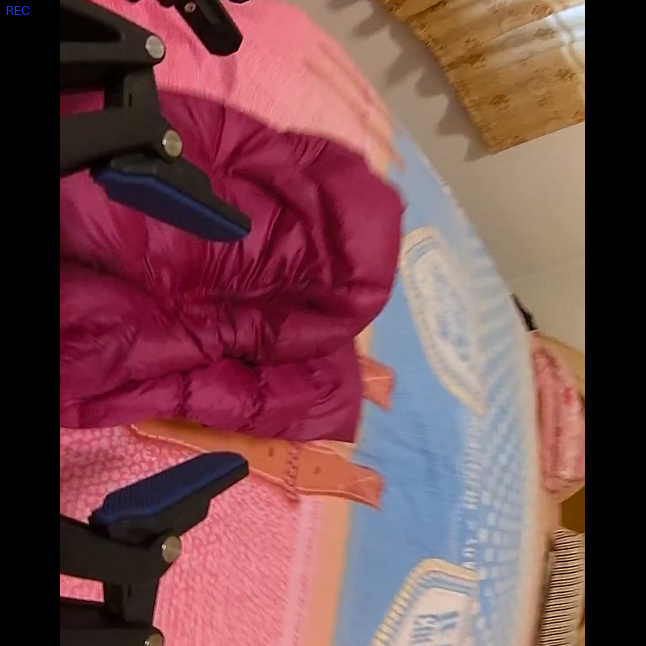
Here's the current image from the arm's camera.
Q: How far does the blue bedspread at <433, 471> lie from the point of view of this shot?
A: 0.397 m
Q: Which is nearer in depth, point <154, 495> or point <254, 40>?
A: point <154, 495>
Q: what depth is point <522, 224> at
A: 1.674 m
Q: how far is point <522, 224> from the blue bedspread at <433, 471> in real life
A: 1.731 m
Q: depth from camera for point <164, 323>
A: 0.174 m
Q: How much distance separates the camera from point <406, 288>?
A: 0.456 m
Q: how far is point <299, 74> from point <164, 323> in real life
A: 0.407 m
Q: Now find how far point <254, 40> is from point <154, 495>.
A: 0.479 m
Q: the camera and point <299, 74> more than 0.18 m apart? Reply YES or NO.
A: YES
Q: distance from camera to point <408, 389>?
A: 0.395 m
